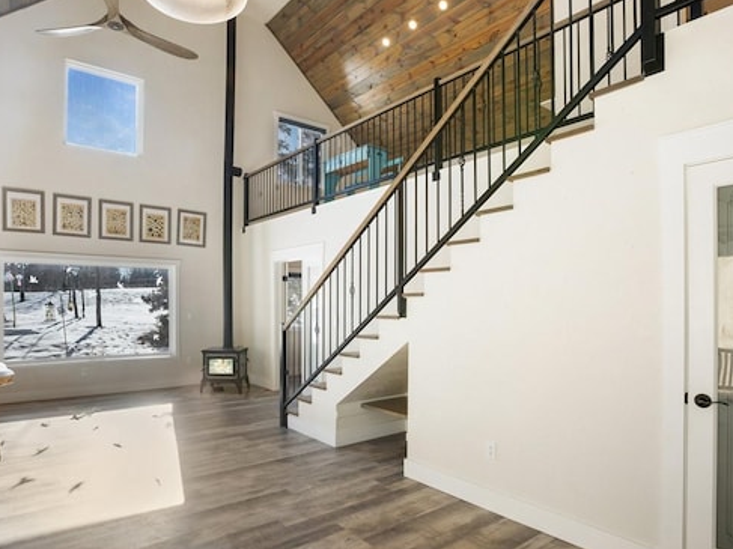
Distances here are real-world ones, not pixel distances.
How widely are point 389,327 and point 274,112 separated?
244 inches

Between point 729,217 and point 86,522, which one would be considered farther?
point 86,522

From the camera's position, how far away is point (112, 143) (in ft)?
23.0

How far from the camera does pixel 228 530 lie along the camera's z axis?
2.76 m

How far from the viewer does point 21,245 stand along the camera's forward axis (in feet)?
20.3

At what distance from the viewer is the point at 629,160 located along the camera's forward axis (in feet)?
8.37

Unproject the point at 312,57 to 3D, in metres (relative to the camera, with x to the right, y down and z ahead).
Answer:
(-1.01, -3.98, 8.67)

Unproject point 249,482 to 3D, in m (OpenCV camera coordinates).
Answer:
(-0.89, 1.57, 3.50)

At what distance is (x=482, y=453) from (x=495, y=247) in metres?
1.38

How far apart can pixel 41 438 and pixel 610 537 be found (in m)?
4.89

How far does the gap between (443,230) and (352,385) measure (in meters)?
1.70

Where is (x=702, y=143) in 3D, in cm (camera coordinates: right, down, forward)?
(158, -62, 230)

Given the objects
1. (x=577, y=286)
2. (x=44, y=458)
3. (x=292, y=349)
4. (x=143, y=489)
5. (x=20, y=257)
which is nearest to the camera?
(x=577, y=286)

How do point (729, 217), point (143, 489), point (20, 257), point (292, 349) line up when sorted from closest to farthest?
point (729, 217)
point (143, 489)
point (20, 257)
point (292, 349)

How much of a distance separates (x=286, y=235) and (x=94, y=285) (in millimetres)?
2964

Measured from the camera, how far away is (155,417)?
5.39 metres

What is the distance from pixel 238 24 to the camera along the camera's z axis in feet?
27.4

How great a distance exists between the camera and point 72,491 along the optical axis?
327 cm

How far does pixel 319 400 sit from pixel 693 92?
368 centimetres

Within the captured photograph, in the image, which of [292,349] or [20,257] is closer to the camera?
[20,257]

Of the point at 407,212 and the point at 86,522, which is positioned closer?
the point at 86,522

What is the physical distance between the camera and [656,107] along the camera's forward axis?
8.12 feet

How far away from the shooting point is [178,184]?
7.50 m
